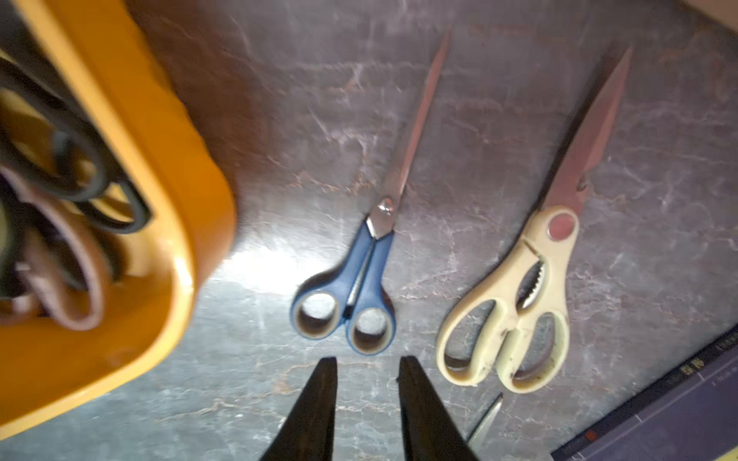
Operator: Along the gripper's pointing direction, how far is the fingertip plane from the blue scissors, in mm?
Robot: 66 mm
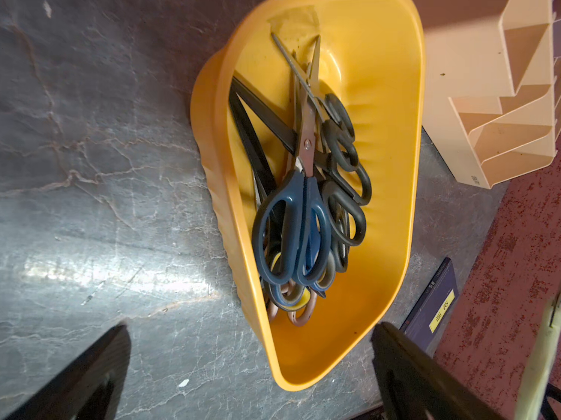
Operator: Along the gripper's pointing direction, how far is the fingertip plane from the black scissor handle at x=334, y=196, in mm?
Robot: 114 mm
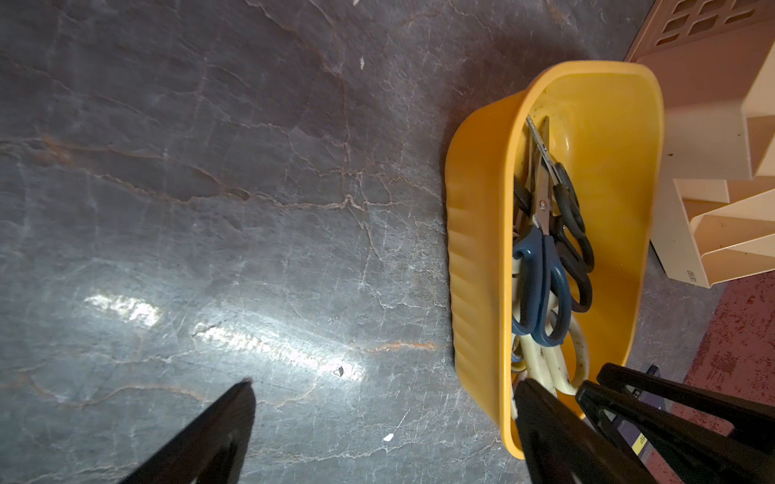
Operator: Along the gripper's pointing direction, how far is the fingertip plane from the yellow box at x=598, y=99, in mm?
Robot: 156 mm
